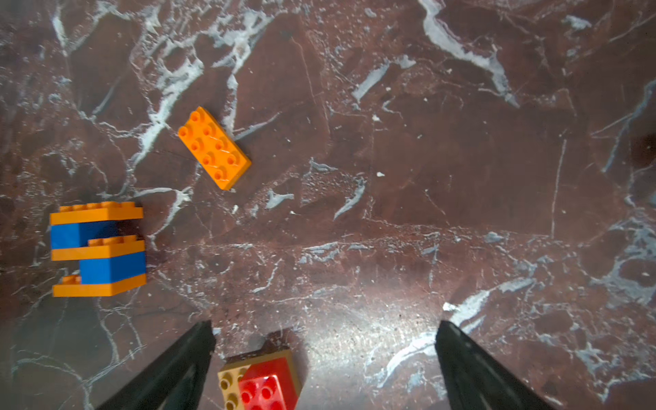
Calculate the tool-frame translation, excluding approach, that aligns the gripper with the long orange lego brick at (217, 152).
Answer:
Left 8.9 cm, then up 3.6 cm.
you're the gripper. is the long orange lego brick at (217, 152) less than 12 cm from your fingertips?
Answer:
No.
